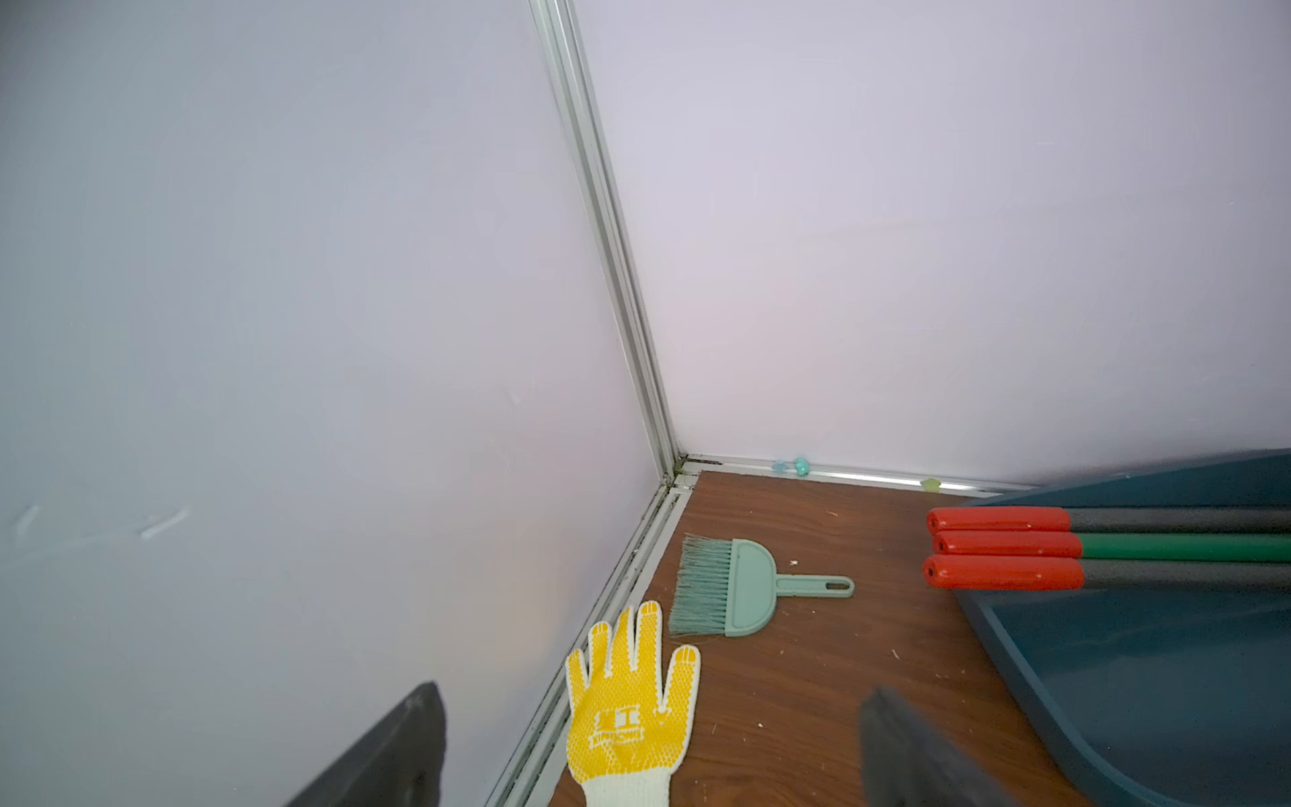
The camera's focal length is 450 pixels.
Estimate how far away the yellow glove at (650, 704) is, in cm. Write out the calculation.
True span ~ 12.2 cm
Edge pixels: (571, 704), (694, 704)
Apparent span = 694 - 571 = 123 px
Depth = focal length * true span / apparent span = 450 * 12.2 / 123 = 44.6 cm
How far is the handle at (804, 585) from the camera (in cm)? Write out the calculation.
True span ~ 8.1 cm
Edge pixels: (775, 585), (854, 587)
Apparent span = sqrt((854 - 775)**2 + (587 - 585)**2) = 79 px
Depth = focal length * true span / apparent span = 450 * 8.1 / 79 = 46.1 cm
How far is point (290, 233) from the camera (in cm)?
27.3
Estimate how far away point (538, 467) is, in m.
0.48
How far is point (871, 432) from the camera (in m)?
0.58
